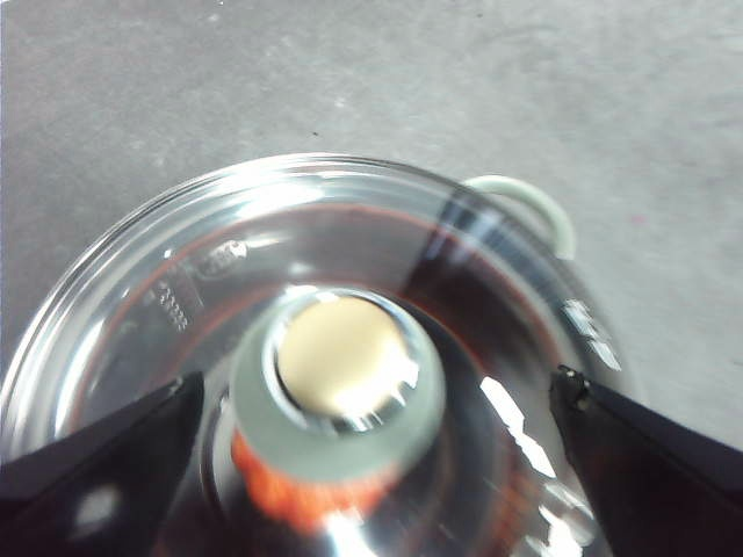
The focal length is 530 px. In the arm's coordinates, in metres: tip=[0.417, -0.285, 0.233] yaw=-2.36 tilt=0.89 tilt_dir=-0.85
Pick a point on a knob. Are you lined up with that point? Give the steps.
Knob: pixel (343, 361)
Going straight down, the gripper lands at: (373, 417)
Error right in the image ≈ -0.009 m
Error up in the image ≈ 0.016 m
Image right, in the arm's axes = (cos(yaw), sin(yaw)) = (cos(-2.36), sin(-2.36)) = (-0.710, -0.704)
Image up, in the arm's axes = (-sin(yaw), cos(yaw)) = (0.704, -0.710)
Move = error right · image right + error up · image up = -0.009 · (-0.710, -0.704) + 0.016 · (0.704, -0.710) = (0.018, -0.005) m
New position = tip + move = (0.417, -0.285) + (0.018, -0.005) = (0.435, -0.290) m
Length of the move = √(0.018² + (-0.005)²) = 0.019 m
Lined up (within 0.02 m)? 0.019 < 0.02, so yes
